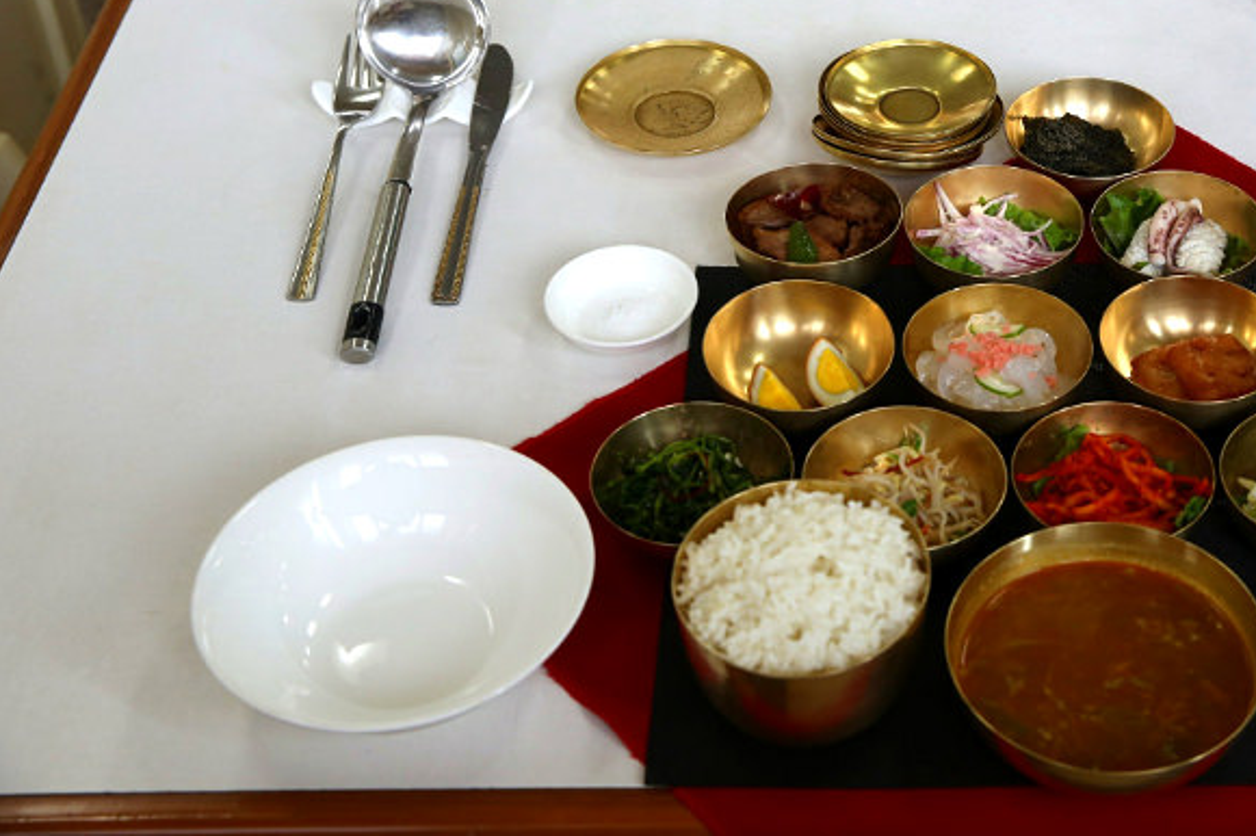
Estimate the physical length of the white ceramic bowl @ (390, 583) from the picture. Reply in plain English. Estimated 16.2 centimeters.
